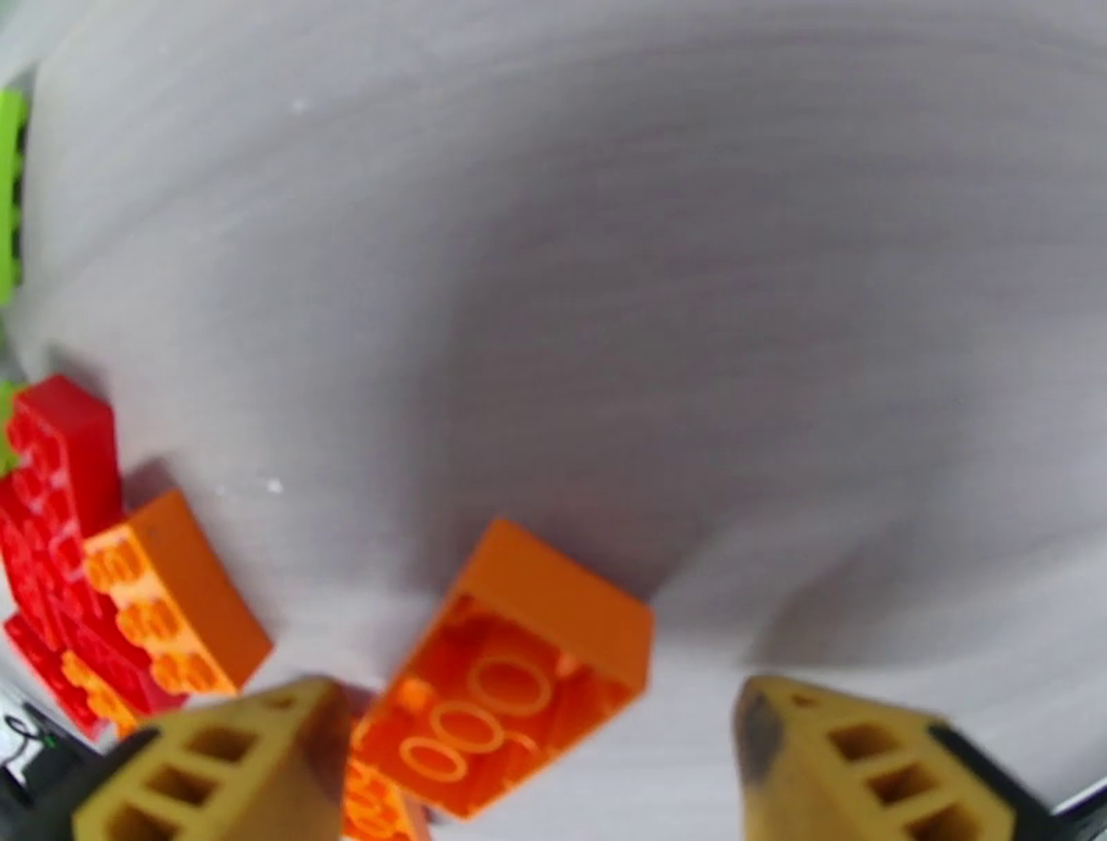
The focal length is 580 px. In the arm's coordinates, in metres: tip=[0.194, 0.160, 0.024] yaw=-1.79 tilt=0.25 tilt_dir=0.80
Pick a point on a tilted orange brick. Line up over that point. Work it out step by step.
Tilted orange brick: pixel (512, 678)
Where the gripper would land: (561, 711)
Offset right in the picture ≈ -0.008 m
Offset up in the picture ≈ 0.010 m
Picture right, in the arm's axes = (cos(yaw), sin(yaw)) = (cos(-1.79), sin(-1.79)) = (-0.217, -0.976)
Picture up, in the arm's axes = (-sin(yaw), cos(yaw)) = (0.976, -0.217)
Move = offset right × picture right + offset up × picture up = -0.008 × (-0.217, -0.976) + 0.010 × (0.976, -0.217) = (0.011, 0.006) m
Goal = tip + move = (0.194, 0.160) + (0.011, 0.006) = (0.205, 0.166) m
Length of the move = √(0.011² + 0.006²) = 0.013 m
Already lined up (within 0.02 m)? 0.013 < 0.02, so yes
